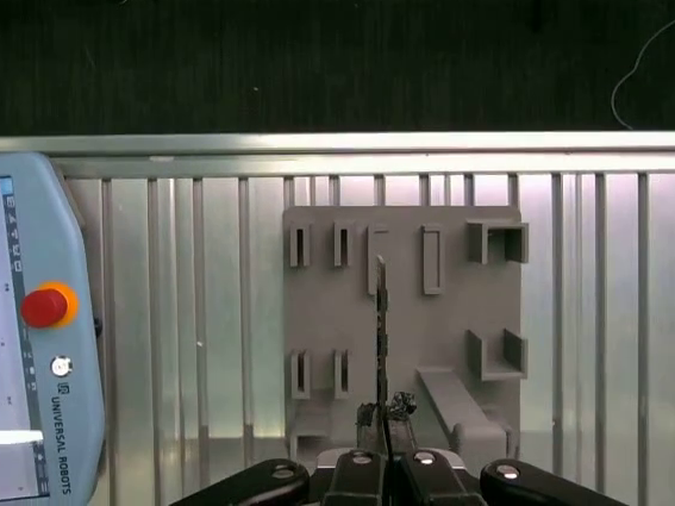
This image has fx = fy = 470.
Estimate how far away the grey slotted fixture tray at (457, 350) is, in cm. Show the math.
Physical span ~ 19.7 cm
Opposite edges: (285, 338), (520, 338)
Span in pixels = 520 - 285 = 235 px
Distance from the camera = focal length * physical span / span in pixels = 470 * 19.7 / 235 = 39.4 cm
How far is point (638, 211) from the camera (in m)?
0.42
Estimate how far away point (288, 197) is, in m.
0.41
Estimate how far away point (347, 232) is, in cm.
39.2
